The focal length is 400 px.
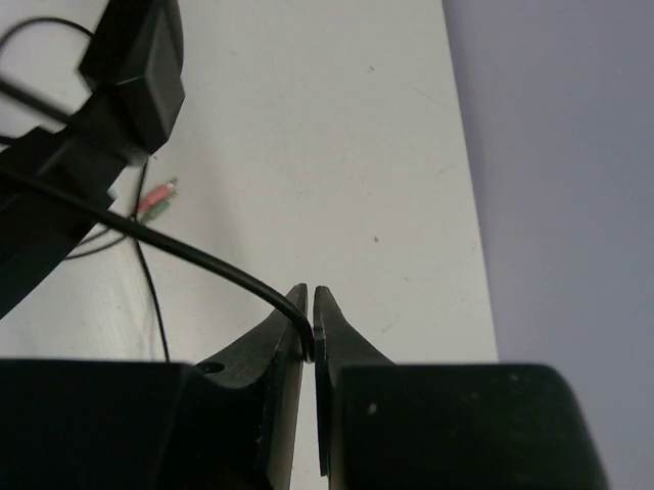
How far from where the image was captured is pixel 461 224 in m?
0.59

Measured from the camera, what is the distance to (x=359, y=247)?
1.537ft

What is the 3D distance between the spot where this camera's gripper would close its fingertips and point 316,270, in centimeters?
28.3

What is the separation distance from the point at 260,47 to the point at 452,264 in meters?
0.38

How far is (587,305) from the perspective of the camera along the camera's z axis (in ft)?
1.75

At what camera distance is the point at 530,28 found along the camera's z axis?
49.2cm

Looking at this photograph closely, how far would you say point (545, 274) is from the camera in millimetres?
565

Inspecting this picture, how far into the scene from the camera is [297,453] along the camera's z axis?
0.42 m

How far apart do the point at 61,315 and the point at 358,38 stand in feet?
1.37

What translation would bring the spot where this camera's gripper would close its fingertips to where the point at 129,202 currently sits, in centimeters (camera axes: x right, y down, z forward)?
(-15.4, -5.6, 17.2)

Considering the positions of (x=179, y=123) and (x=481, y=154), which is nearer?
(x=179, y=123)

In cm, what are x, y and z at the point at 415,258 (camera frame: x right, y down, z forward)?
(11.6, 1.0, 52.7)

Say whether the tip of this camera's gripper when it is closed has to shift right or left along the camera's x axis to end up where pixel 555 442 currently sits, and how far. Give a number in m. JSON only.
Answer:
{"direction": "right", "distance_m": 0.024}

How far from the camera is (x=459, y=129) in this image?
0.58m

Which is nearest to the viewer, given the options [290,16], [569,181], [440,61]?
[290,16]

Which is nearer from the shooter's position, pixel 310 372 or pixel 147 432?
pixel 147 432

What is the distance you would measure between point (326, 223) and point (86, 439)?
1.356 ft

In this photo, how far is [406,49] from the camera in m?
0.52

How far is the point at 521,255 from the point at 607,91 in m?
0.23

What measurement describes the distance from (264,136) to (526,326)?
484 mm

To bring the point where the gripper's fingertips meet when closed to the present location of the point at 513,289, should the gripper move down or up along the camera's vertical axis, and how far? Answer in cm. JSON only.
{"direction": "down", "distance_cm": 4.2}

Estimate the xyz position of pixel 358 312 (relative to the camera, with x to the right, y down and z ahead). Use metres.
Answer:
(0.036, 0.072, 0.468)

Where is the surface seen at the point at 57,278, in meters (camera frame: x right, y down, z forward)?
(-0.199, 0.020, 0.292)

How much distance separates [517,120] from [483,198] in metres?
0.12

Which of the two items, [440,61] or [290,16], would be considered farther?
[440,61]

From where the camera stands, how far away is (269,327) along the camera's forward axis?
0.334 feet

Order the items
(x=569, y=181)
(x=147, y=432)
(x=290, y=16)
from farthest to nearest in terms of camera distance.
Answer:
(x=569, y=181) → (x=290, y=16) → (x=147, y=432)
